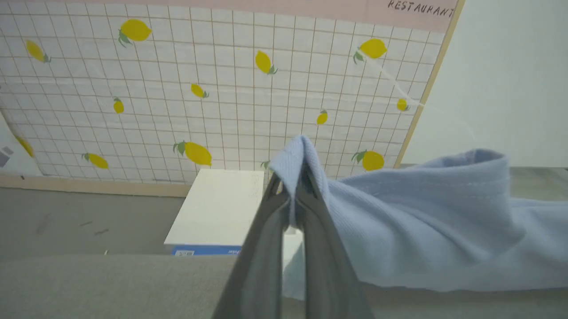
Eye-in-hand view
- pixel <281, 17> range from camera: 19 in.
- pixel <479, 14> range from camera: 25 in.
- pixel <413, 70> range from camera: 22 in.
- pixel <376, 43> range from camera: 20 in.
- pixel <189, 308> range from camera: 8 in.
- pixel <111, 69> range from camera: 21 in.
